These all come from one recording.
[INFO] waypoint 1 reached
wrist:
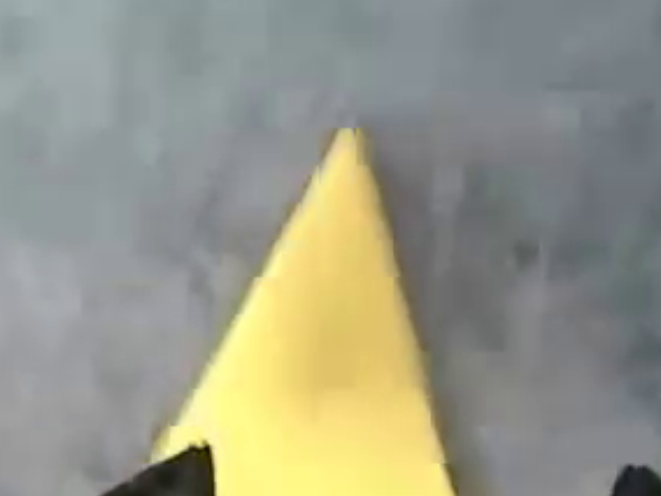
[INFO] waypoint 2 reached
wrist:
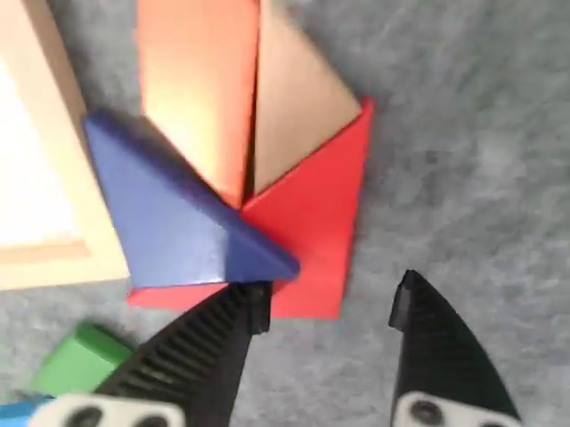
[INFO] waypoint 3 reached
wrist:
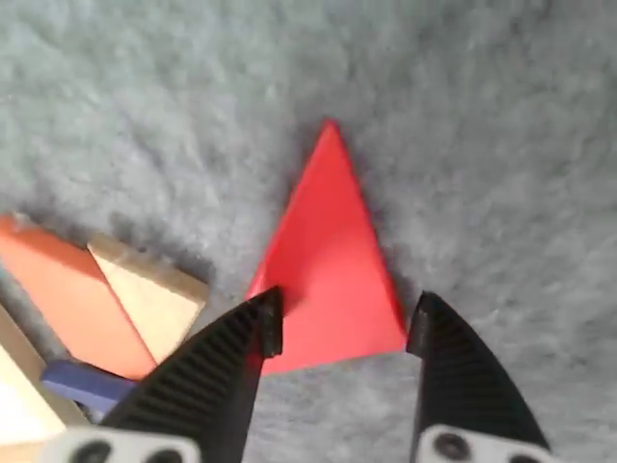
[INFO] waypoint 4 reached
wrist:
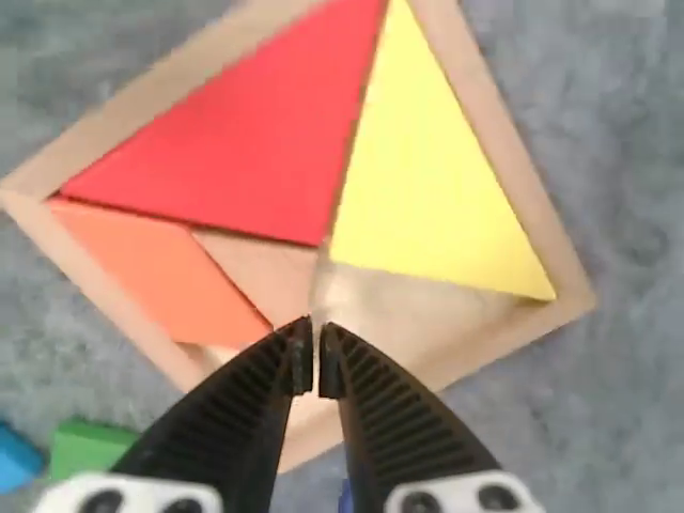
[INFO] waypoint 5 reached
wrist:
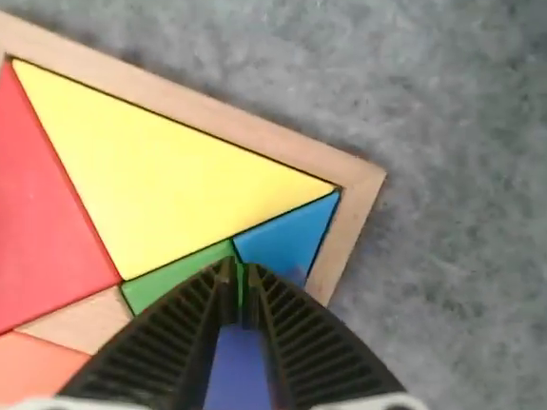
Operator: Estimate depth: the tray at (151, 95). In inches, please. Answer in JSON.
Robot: {"result_in": 5.0}
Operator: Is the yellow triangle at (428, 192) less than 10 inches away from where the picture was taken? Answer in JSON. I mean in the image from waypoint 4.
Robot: {"result": true}
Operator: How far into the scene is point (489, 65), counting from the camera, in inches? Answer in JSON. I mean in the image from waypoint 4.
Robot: {"result_in": 5.3}
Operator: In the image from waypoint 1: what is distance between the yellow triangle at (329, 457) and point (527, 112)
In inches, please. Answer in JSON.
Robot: {"result_in": 2.2}
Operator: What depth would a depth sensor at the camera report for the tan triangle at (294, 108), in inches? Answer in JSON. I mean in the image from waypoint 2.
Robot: {"result_in": 3.7}
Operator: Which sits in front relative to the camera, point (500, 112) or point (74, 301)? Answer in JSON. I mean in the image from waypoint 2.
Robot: {"result": "point (500, 112)"}
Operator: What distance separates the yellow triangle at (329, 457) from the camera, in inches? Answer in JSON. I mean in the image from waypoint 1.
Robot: {"result_in": 6.1}
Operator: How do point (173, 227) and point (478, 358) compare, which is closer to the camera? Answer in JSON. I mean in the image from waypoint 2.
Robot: {"result": "point (478, 358)"}
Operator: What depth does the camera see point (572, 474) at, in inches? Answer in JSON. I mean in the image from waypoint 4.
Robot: {"result_in": 7.6}
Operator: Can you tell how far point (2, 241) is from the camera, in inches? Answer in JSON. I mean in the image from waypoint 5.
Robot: {"result_in": 5.2}
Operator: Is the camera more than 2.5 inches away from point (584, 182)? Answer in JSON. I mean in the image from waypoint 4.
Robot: {"result": true}
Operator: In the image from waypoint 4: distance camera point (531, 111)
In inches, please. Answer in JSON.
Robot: {"result_in": 5.5}
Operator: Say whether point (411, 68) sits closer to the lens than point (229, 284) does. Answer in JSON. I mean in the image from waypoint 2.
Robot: {"result": true}
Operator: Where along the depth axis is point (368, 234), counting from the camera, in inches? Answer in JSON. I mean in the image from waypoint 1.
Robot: {"result_in": 5.8}
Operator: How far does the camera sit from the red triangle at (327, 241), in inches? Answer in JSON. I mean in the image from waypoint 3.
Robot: {"result_in": 4.4}
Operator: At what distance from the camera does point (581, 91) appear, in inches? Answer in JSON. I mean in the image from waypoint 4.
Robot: {"result_in": 5.4}
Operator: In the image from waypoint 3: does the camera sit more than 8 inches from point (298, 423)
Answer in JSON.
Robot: {"result": false}
